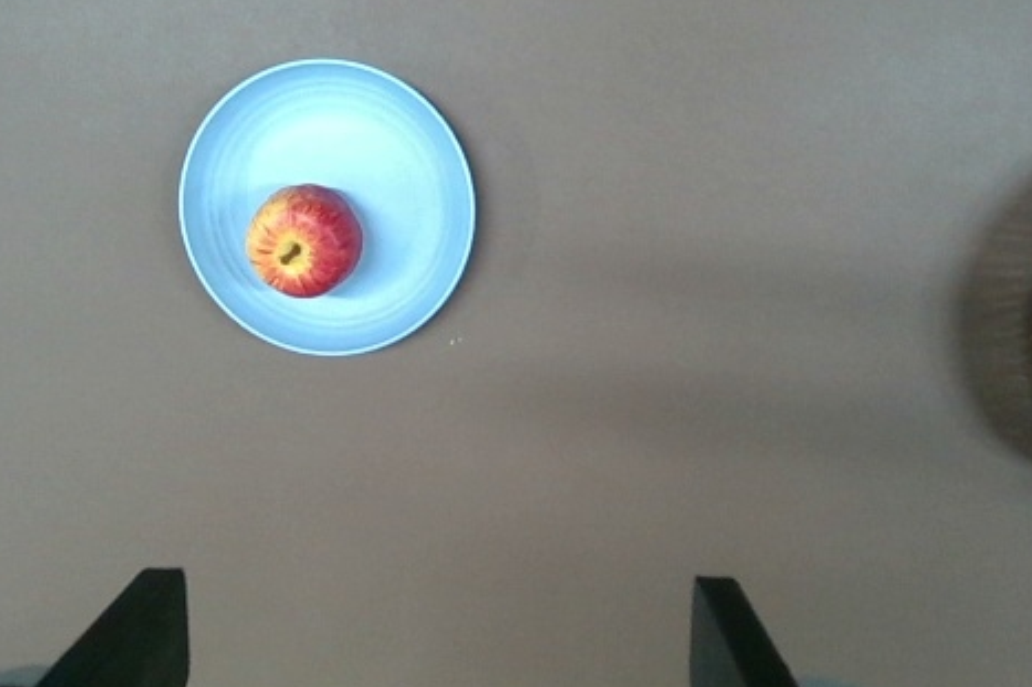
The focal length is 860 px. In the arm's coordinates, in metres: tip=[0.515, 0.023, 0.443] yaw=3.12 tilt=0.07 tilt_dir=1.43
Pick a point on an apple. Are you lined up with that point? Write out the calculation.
Apple: pixel (301, 241)
Going straight down, the gripper lands at: (486, 291)
Offset right in the picture ≈ -0.114 m
Offset up in the picture ≈ 0.043 m
Picture right, in the arm's axes = (cos(yaw), sin(yaw)) = (cos(3.12), sin(3.12)) = (-1.000, 0.022)
Picture up, in the arm's axes = (-sin(yaw), cos(yaw)) = (-0.022, -1.000)
Move = offset right × picture right + offset up × picture up = -0.114 × (-1.000, 0.022) + 0.043 × (-0.022, -1.000) = (0.113, -0.046) m
New position = tip + move = (0.515, 0.023) + (0.113, -0.046) = (0.628, -0.023) m
Length of the move = √(0.113² + (-0.046)²) = 0.122 m
Lined up (within 0.02 m)? 0.122 ≥ 0.02, so no
